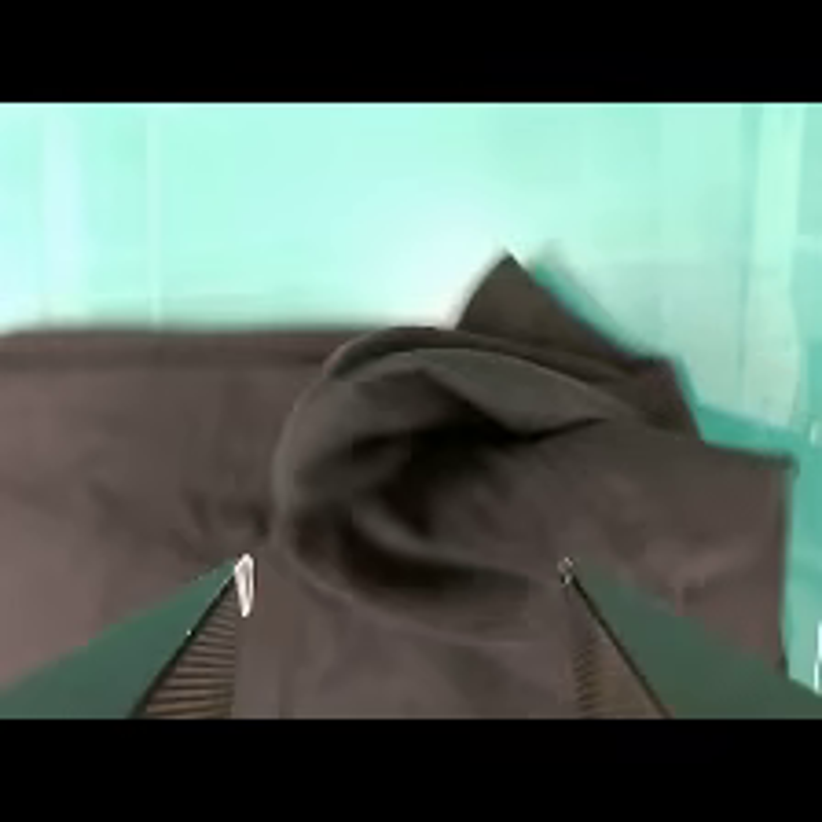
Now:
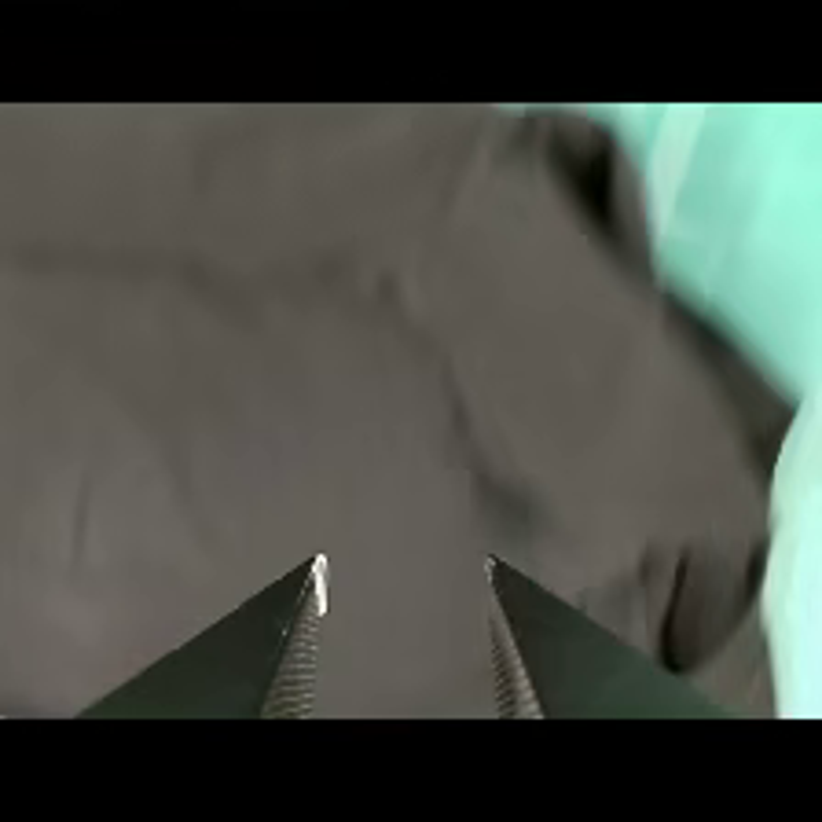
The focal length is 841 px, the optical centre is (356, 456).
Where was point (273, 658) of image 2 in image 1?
on the gripper
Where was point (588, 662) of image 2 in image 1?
on the gripper
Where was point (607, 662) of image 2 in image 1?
on the gripper
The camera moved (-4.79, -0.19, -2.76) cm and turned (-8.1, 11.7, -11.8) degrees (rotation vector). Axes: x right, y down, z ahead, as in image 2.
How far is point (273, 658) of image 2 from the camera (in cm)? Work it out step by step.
Match in image 1: it moves with the camera, so can't triangulate
Depth ≈ 12.2 cm
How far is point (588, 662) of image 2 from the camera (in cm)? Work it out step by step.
Match in image 1: it moves with the camera, so can't triangulate
Depth ≈ 12.2 cm
